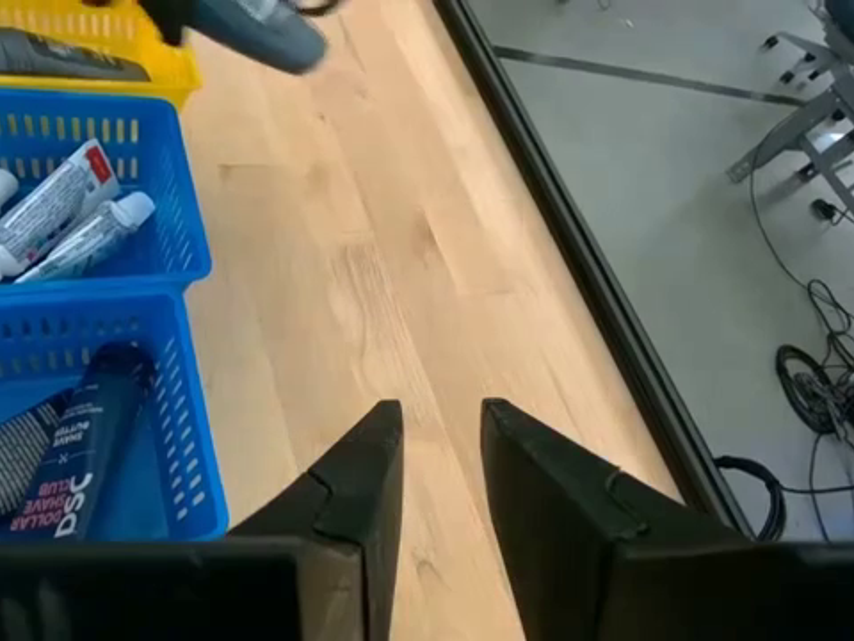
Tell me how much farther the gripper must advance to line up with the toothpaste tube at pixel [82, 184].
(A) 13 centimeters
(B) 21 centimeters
(B) 21 centimeters
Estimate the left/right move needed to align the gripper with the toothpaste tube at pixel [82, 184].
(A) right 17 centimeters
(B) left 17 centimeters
(B) left 17 centimeters
